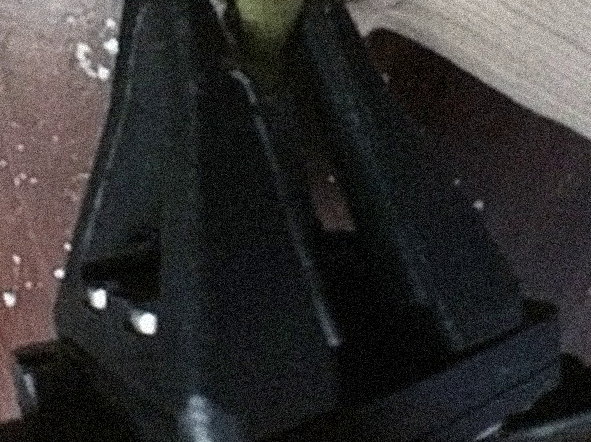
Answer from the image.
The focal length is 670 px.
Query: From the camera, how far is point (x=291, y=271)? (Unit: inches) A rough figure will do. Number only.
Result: 3
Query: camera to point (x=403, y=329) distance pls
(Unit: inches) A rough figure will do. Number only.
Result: 4
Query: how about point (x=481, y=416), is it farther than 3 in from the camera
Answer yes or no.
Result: Yes
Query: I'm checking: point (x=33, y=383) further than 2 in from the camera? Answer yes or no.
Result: Yes
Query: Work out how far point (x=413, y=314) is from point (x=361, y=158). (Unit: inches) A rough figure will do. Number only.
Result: 1
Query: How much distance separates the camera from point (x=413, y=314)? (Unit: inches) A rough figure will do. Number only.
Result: 4
